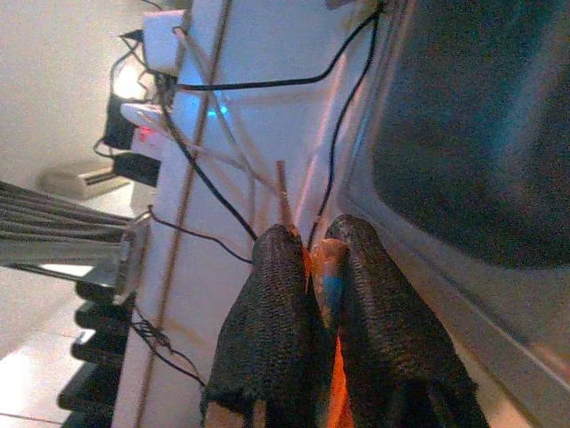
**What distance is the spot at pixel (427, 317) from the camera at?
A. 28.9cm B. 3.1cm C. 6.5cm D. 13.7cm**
C. 6.5cm

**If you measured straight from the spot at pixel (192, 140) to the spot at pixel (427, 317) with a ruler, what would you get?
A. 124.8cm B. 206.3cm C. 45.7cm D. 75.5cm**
C. 45.7cm

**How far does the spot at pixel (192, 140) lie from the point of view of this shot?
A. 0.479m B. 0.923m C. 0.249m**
A. 0.479m

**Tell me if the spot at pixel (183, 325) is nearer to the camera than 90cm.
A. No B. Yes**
B. Yes

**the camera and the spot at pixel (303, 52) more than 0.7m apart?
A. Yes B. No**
B. No

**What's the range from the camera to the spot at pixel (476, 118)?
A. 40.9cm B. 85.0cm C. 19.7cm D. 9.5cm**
A. 40.9cm

